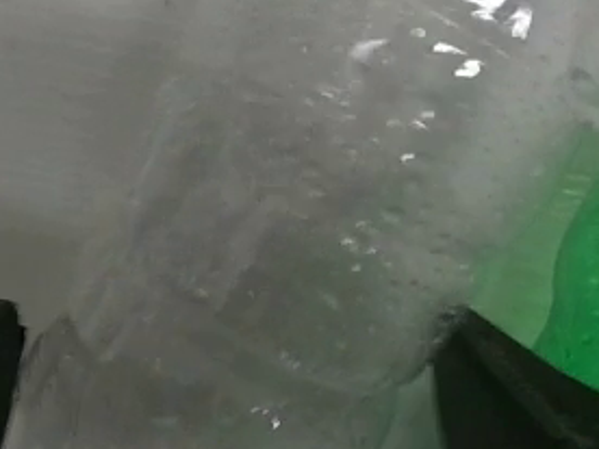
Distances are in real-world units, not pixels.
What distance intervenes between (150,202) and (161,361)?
2.9cm

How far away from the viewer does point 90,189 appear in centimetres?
16.9

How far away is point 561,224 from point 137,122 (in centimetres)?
8.9

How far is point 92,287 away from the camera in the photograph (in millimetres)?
164

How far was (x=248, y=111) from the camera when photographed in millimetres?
145

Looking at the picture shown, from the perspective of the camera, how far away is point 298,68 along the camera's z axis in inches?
5.59

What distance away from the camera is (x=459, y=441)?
5.11 inches

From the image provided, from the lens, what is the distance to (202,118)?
150 mm

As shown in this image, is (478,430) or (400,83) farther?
(400,83)

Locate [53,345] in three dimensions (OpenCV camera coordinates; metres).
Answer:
(-0.049, 0.024, 0.167)

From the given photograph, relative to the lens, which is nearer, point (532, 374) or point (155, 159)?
point (532, 374)

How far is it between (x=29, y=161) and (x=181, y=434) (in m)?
0.06

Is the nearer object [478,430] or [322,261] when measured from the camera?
[478,430]

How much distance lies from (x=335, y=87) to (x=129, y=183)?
0.164 ft

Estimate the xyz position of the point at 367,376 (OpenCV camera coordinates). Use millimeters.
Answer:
(12, 26, 147)

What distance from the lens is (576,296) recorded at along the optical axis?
0.15 metres

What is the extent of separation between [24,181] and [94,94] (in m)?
0.02

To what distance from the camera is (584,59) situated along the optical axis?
6.17 inches

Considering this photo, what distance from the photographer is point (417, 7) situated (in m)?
0.14

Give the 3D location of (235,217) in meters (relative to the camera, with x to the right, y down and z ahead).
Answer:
(-0.011, -0.001, 0.145)

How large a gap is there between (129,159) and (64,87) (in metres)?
0.02
